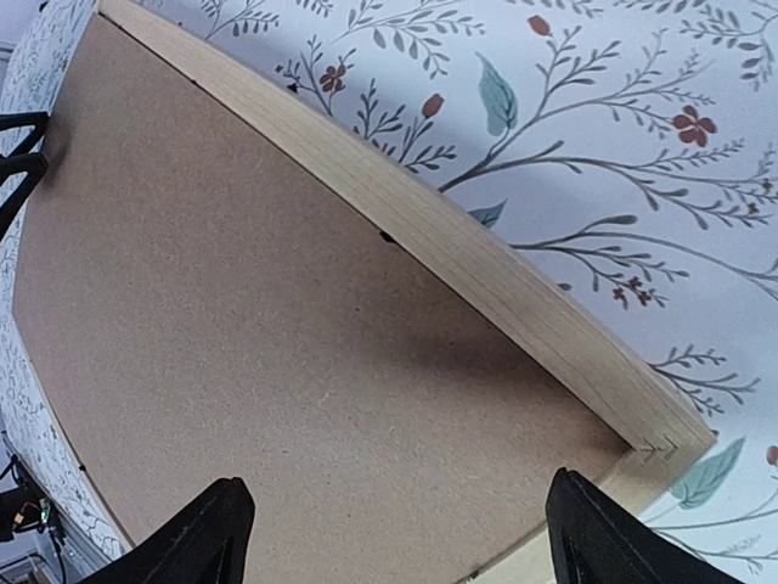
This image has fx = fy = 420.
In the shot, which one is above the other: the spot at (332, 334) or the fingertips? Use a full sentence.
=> The spot at (332, 334) appears above the fingertips in the shot.
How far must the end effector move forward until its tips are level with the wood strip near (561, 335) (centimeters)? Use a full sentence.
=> Along the tool axis, the wood strip near (561, 335) sits beyond the tool tip by 3.3cm.
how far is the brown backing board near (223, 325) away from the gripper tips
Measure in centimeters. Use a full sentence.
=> The distance from the fingertips to the brown backing board near (223, 325) is 11.1cm.
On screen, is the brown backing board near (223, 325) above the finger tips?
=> Yes.
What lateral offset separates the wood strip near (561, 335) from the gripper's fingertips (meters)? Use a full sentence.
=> I need to move sideways to line up with the wood strip near (561, 335), and the move is 0.047m to the right.
